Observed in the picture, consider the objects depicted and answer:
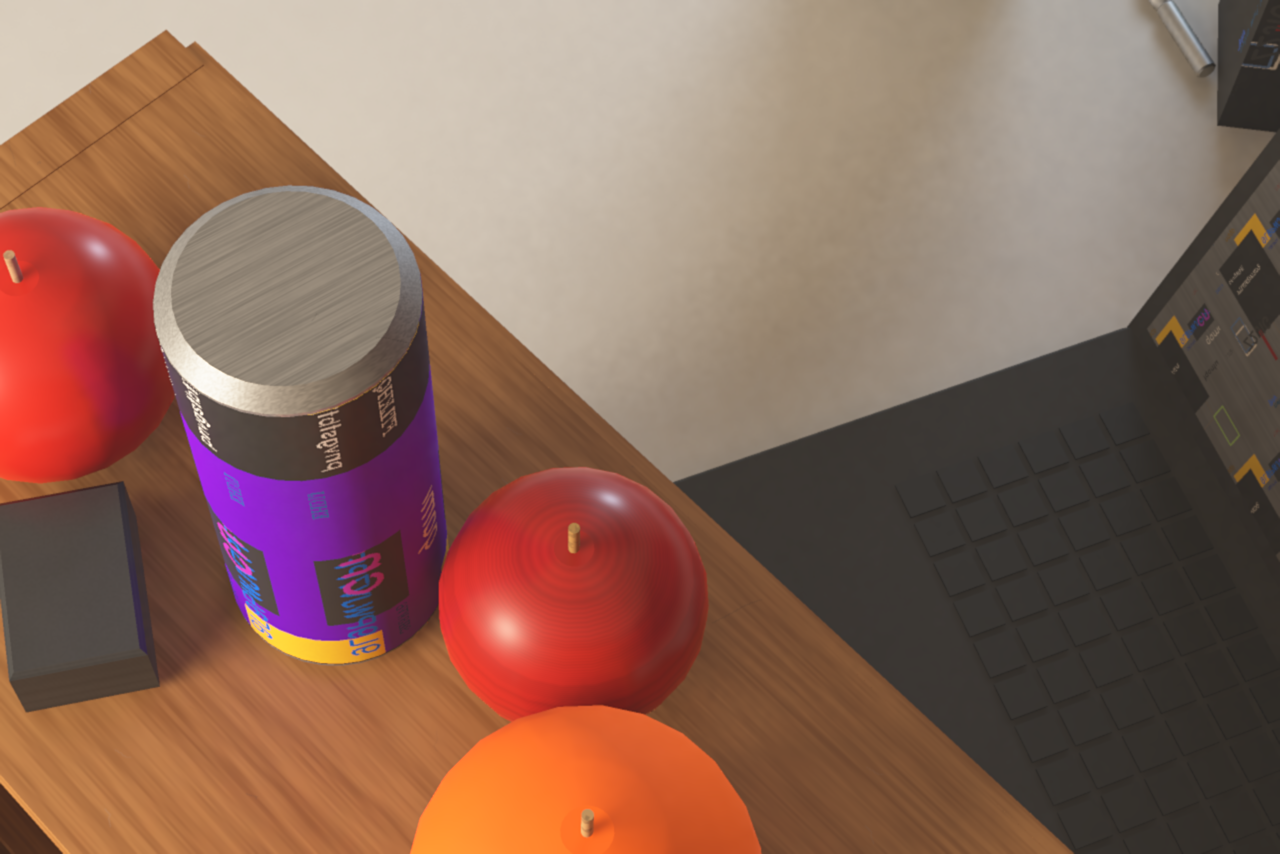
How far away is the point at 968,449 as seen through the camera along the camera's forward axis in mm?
1003

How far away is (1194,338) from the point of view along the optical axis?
99.6 centimetres

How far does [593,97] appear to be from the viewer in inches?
43.22

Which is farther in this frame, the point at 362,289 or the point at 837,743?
the point at 837,743

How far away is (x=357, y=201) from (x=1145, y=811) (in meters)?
0.547

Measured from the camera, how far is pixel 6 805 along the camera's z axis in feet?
2.415

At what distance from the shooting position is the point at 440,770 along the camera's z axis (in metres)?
0.565

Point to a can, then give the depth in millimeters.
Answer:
(310, 417), 464 millimeters

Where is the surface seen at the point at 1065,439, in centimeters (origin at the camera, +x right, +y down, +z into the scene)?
(17.9, 0.5, 100.6)

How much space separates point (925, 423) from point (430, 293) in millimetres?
421

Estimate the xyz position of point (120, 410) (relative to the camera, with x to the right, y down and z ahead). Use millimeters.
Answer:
(-122, -4, 563)

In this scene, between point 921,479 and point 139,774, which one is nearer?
point 139,774

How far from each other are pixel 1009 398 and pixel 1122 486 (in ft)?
0.199

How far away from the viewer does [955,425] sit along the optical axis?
3.308ft

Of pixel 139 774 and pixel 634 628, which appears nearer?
pixel 634 628

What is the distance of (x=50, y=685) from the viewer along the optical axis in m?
0.557

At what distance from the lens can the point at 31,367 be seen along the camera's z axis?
0.550 meters

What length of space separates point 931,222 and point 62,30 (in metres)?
0.410
